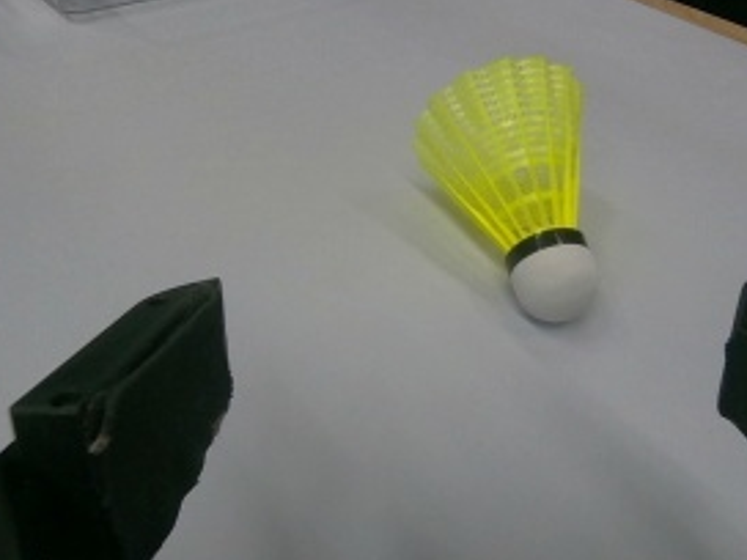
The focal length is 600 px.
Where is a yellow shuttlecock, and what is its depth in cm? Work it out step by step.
Position in the image: (498, 130)
Opposite edges: (493, 65), (512, 286)
Size in the image = sqrt((512 - 493)**2 + (286 - 65)**2) = 222 px
True size ~ 7.3 cm
Distance = focal length * true size / size in the image = 600 * 7.3 / 222 = 19.7 cm
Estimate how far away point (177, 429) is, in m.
0.077
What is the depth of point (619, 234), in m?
0.231
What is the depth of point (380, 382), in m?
0.173
